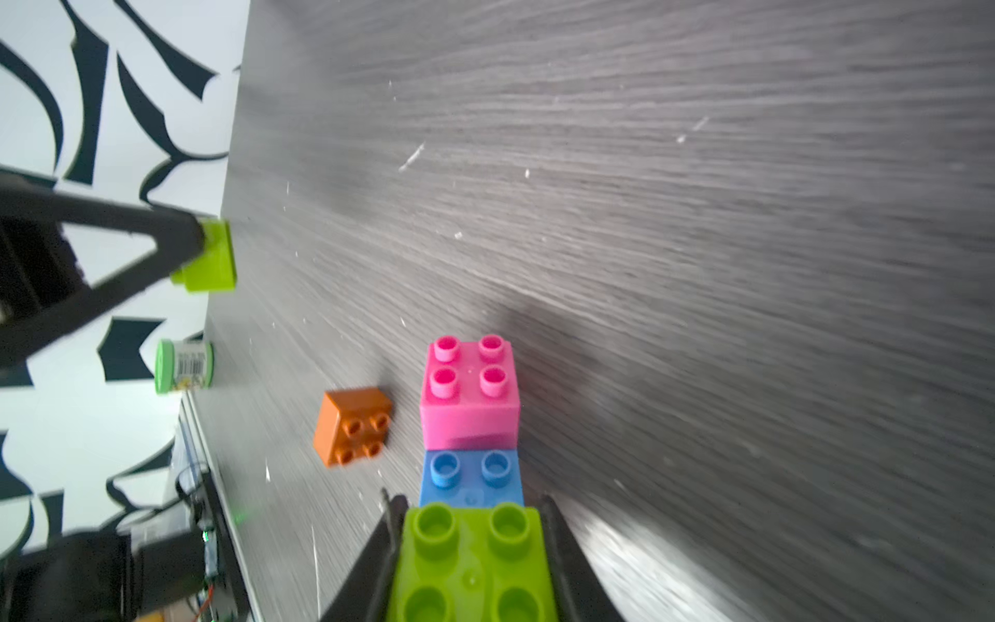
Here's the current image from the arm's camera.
nearer to end effector the longer blue brick at (x=464, y=478) vs the square orange plastic brick at (x=354, y=418): longer blue brick
the square pink brick at (x=471, y=405) position wrt fingertips (inches; use signs: + is left and down and forward): 0.2, -0.7, 0.7
left/right shift for the lime green square brick at (x=471, y=573) (inches; count left as positive): 0.1
